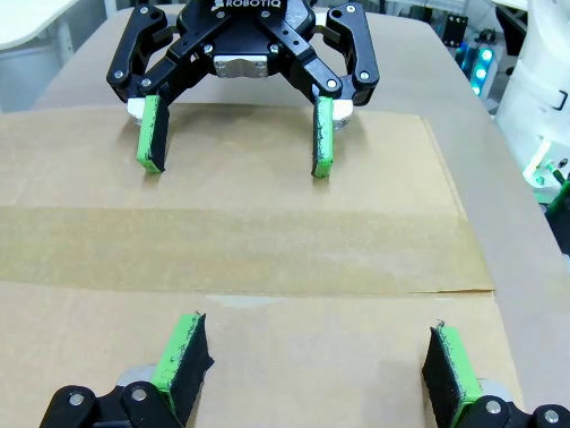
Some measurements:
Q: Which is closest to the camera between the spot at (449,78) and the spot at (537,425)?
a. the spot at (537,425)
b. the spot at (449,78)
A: a
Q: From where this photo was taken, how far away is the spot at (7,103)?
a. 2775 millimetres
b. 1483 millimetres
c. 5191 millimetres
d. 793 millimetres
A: b
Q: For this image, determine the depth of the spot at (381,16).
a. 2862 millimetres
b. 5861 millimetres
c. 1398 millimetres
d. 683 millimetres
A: d
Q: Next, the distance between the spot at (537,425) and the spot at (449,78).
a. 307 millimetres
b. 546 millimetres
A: b
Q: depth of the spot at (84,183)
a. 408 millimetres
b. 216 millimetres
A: b
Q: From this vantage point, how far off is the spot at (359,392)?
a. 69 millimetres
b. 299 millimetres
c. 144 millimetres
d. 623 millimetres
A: c
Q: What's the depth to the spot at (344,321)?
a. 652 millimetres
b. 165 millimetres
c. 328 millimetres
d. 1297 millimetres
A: b
